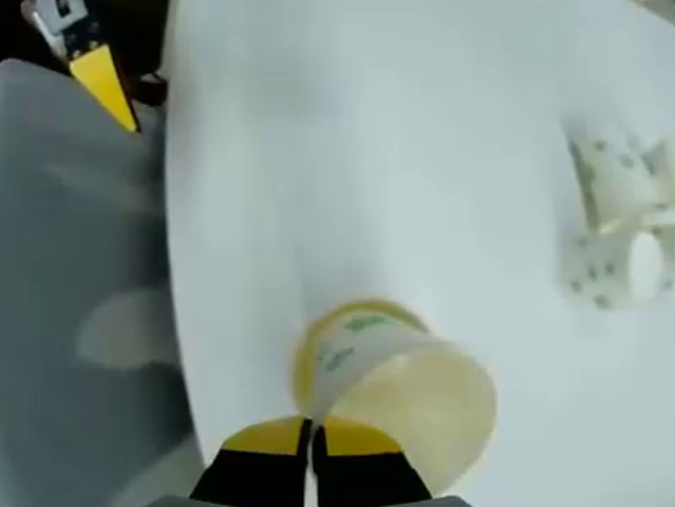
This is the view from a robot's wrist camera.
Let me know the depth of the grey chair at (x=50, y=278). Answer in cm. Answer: 17.5
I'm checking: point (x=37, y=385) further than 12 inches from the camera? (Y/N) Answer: N
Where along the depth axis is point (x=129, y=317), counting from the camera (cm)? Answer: 23.9
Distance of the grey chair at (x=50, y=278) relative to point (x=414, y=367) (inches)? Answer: 9.2
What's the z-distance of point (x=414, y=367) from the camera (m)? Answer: 0.099
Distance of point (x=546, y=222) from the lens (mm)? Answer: 250
